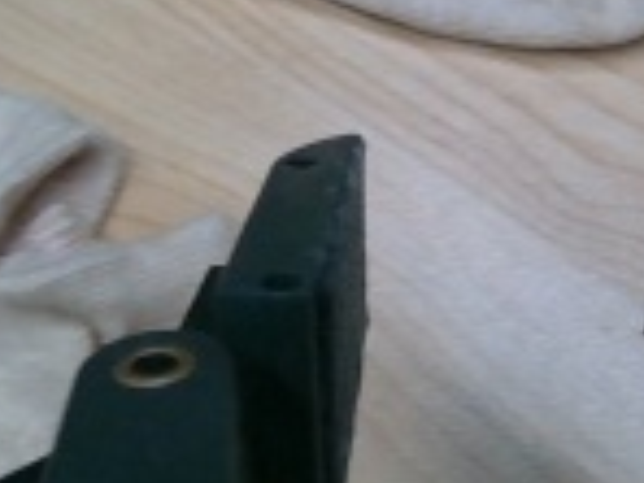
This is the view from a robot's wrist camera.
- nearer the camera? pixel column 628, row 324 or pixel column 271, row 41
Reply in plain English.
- Between pixel column 628, row 324 and pixel column 271, row 41, the one that comes first in depth is pixel column 628, row 324.
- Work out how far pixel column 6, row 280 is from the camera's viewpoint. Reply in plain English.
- The distance between the lens and pixel column 6, row 280 is 155mm.
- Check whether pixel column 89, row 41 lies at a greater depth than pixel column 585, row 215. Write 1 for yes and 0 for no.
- 1
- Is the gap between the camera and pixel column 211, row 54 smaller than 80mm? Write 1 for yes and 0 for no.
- 0
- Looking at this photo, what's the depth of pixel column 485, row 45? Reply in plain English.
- In this image, the depth of pixel column 485, row 45 is roughly 169mm.
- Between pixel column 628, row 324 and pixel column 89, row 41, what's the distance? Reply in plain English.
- Measured point to point, pixel column 628, row 324 and pixel column 89, row 41 are 113mm apart.
